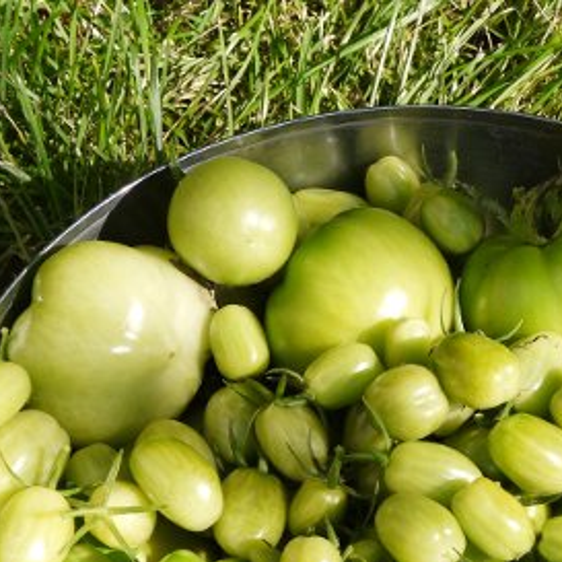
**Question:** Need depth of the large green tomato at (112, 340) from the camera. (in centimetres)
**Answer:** It's roughly 69.7 cm from the lens.

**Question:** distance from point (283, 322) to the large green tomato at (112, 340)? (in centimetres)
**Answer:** Just about 5.6 cm.

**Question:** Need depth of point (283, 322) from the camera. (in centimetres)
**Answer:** 70.7 cm or so.

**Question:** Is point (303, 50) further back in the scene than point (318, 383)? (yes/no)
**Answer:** Yes

